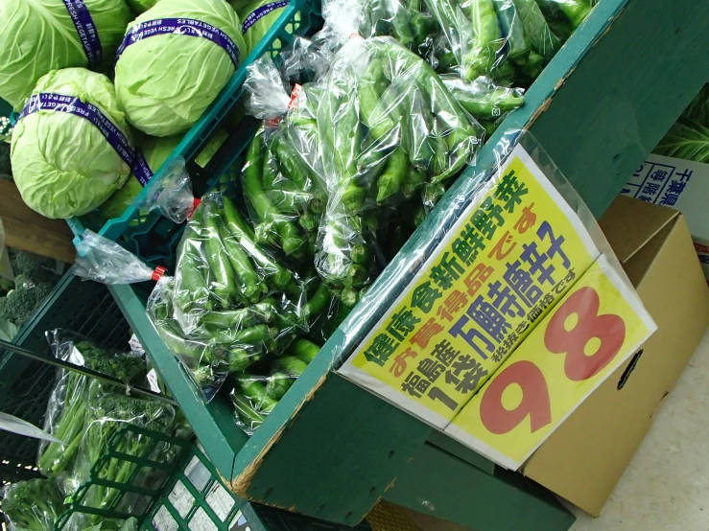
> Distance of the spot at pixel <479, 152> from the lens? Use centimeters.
70.0 centimeters
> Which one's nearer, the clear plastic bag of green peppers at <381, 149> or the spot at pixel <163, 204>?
the clear plastic bag of green peppers at <381, 149>
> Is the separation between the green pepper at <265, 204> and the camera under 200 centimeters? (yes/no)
yes
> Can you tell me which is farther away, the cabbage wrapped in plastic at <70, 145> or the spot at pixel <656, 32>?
the cabbage wrapped in plastic at <70, 145>
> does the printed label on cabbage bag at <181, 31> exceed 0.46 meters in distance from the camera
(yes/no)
yes
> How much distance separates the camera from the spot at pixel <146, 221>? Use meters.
0.949 meters
